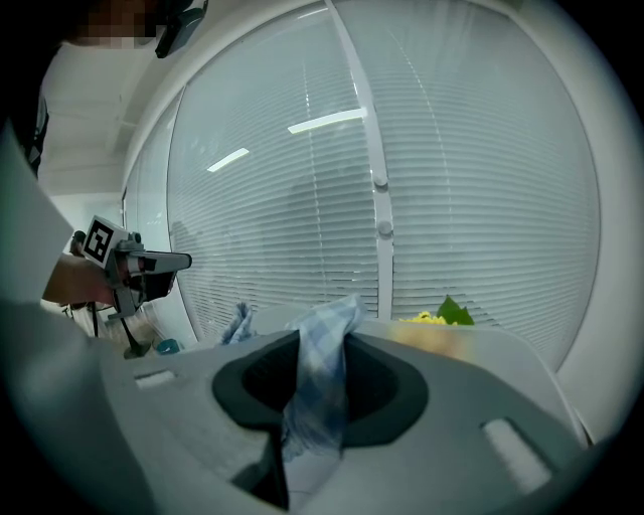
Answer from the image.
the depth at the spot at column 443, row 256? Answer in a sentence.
That's 31.4 centimeters.

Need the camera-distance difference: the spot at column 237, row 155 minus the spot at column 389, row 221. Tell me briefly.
12.0 centimeters farther.

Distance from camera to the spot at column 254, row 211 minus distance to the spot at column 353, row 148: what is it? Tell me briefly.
About 12.5 centimeters further away.

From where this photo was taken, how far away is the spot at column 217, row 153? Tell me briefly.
Depth: 47.0 centimeters.

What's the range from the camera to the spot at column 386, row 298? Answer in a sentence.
Its depth is about 36.5 centimeters.

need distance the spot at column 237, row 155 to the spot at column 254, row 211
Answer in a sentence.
It comes to 23.1 centimeters.

